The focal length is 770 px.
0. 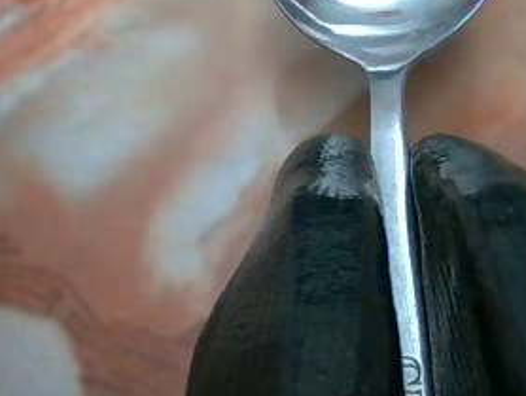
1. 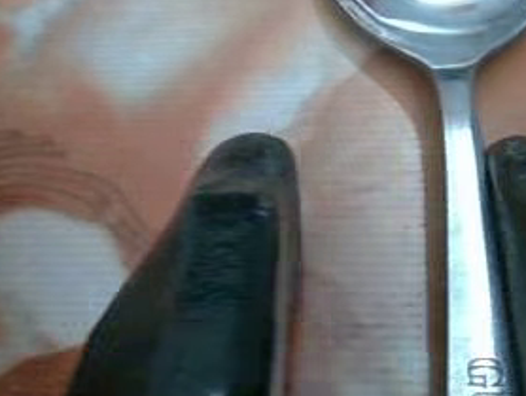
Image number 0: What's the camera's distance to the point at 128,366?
103mm.
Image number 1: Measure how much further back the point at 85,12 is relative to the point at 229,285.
66mm.
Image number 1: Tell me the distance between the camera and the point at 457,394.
86mm.
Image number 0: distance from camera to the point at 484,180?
85mm.
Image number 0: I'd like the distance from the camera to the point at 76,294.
111mm.
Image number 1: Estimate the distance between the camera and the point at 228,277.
64mm.
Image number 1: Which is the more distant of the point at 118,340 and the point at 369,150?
The point at 369,150.
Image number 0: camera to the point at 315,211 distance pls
80mm.
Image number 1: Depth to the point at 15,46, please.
126mm.
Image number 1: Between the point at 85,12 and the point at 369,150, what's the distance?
54mm.
